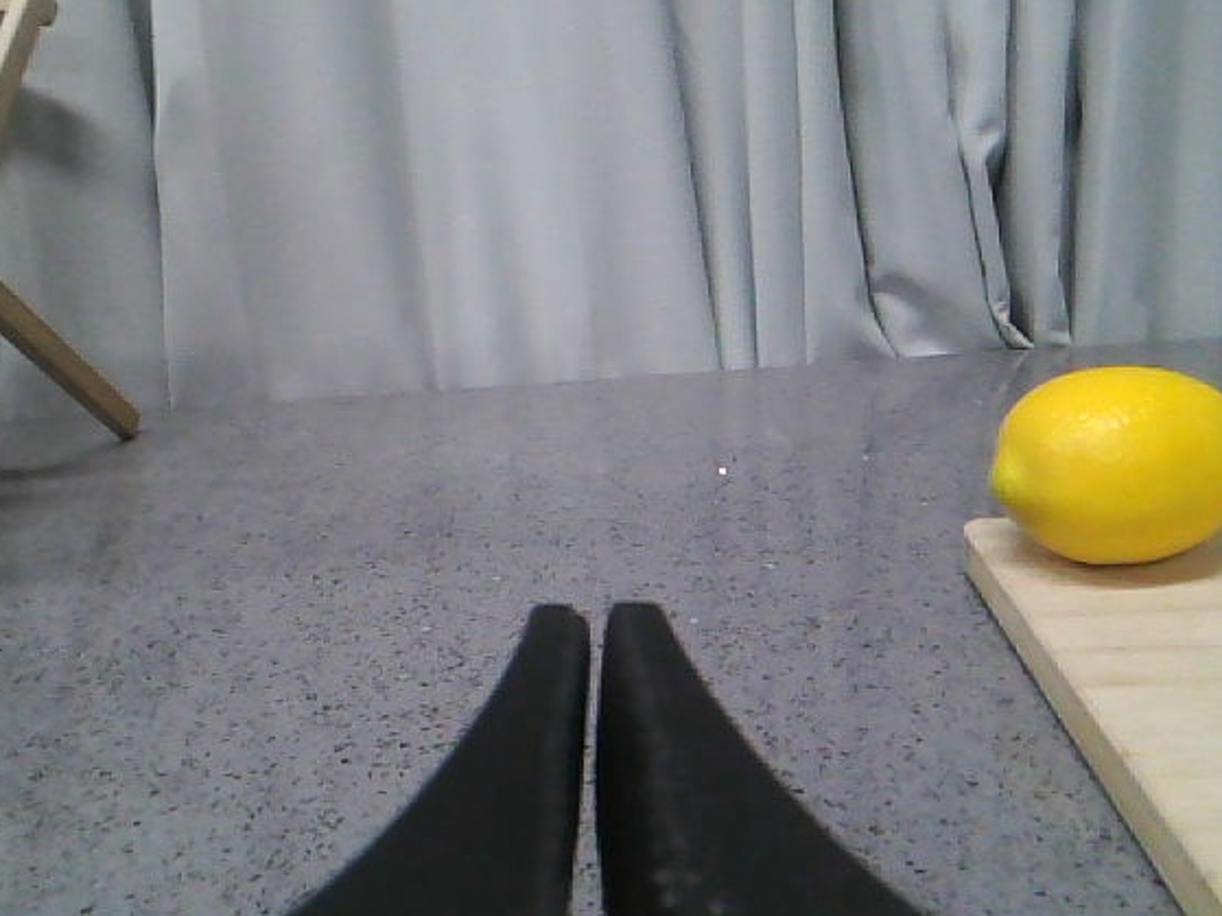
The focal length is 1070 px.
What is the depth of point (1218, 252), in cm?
73.0
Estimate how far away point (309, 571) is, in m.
0.46
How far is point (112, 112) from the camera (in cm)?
69.2
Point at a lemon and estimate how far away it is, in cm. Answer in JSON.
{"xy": [1122, 462], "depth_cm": 33.2}
